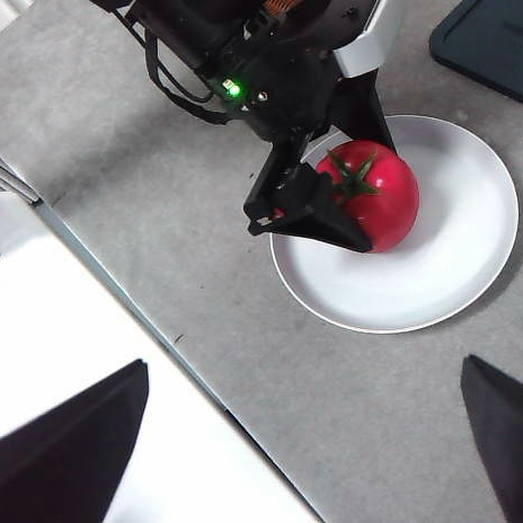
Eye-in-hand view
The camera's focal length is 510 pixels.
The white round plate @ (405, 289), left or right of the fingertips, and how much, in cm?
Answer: right 7.2
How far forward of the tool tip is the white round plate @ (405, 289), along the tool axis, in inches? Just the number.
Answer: 9.0
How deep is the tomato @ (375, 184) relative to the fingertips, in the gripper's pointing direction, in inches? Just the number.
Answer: 9.0
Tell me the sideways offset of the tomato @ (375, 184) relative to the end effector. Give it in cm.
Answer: right 4.7
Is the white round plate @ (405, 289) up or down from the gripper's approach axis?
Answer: down
